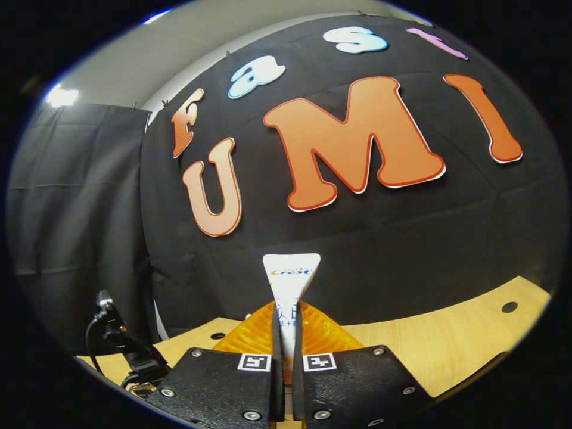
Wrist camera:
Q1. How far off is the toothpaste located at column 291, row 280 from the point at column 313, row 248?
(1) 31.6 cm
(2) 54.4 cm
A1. (1) 31.6 cm

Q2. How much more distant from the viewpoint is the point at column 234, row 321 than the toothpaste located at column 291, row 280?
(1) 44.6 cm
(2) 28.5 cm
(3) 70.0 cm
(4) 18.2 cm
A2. (1) 44.6 cm

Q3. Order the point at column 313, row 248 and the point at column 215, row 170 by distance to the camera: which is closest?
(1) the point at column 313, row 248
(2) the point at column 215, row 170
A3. (1) the point at column 313, row 248

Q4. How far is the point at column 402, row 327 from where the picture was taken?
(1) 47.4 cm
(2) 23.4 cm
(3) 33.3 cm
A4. (3) 33.3 cm

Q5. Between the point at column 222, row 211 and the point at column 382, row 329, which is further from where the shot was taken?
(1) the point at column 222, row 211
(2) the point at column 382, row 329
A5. (1) the point at column 222, row 211

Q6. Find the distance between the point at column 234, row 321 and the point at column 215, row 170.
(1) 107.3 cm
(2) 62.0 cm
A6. (2) 62.0 cm

